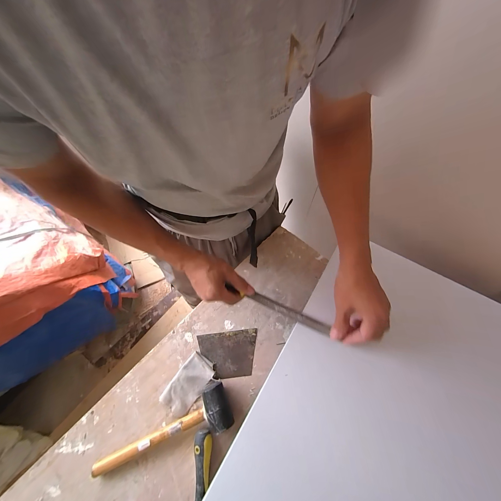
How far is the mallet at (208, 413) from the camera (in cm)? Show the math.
Edge pixels: (93, 476), (223, 385)
Physical size ≈ 31.3 cm
Size in pixels = √((223 - 93)² + (476 - 385)²) = 159 px
Focal length ≈ 210 px
Distance from the camera = focal length · physical size / size in pixels = 210 · 31.3 / 159 = 41.3 cm
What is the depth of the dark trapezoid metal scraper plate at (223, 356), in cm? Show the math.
Edge pixels: (196, 338), (256, 338)
Physical size ≈ 14.3 cm
Size in pixels = 256 - 196 = 60 px
Distance from the camera = focal length · physical size / size in pixels = 210 · 14.3 / 60 = 50.0 cm
